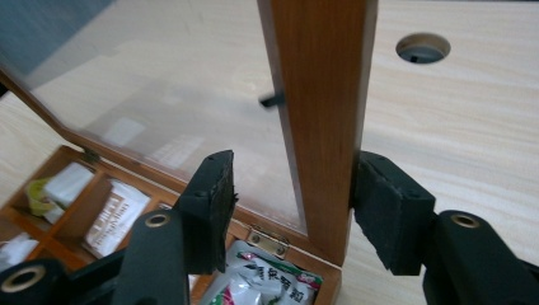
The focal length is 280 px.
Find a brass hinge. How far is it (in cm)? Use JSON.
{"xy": [265, 239], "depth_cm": 15.8}
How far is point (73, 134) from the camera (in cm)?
23.5
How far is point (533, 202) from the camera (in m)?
0.18
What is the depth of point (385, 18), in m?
0.32
